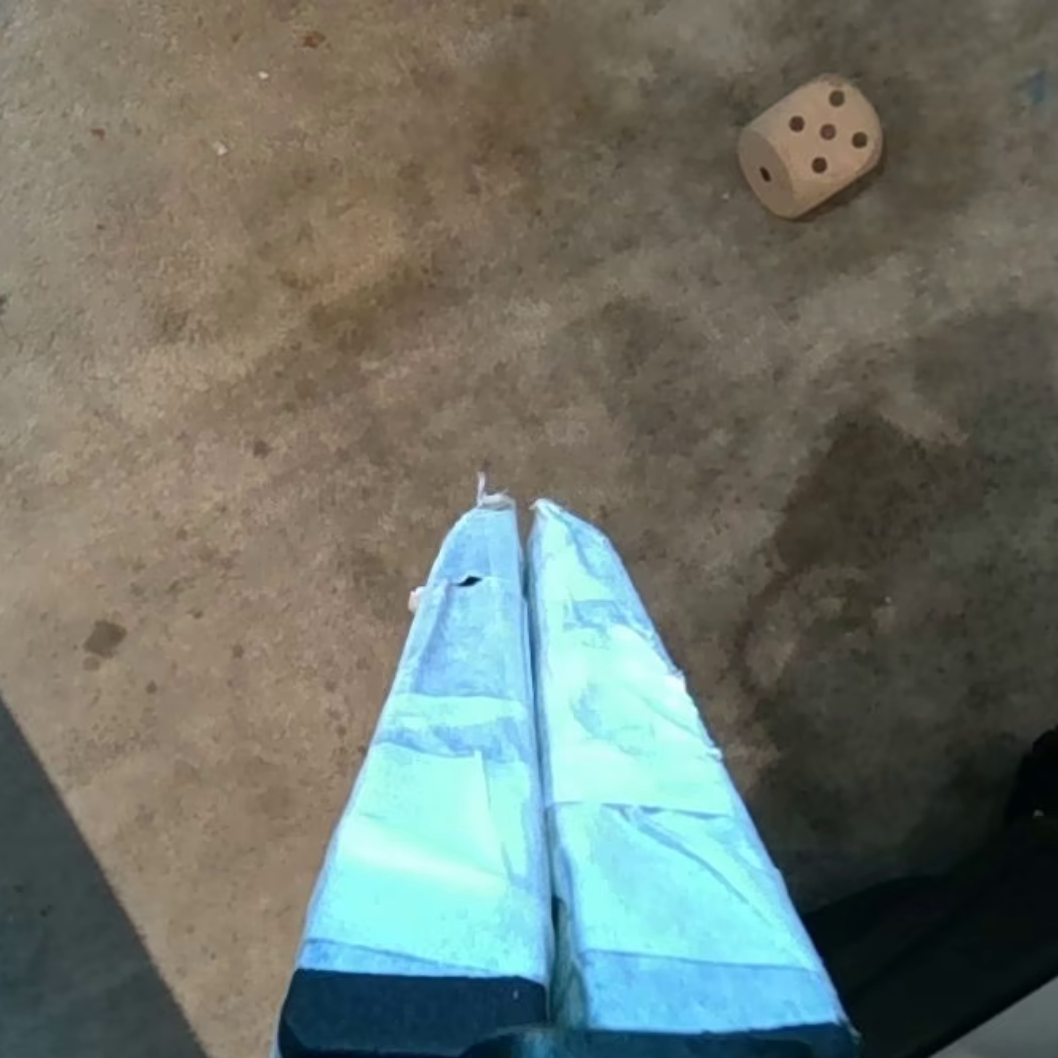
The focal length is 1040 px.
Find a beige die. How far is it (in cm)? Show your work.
Location: (811, 144)
Edge pixels: (779, 101), (842, 191)
Size in pixels = √((842 − 779)² + (191 − 101)²) = 110 px
Actual size ≈ 5.2 cm
Distance = focal length × actual size ÷ size in pixels = 1040 × 5.2 ÷ 110 = 49.2 cm
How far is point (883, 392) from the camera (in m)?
0.550
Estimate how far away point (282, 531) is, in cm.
57.2
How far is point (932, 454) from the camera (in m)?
0.554
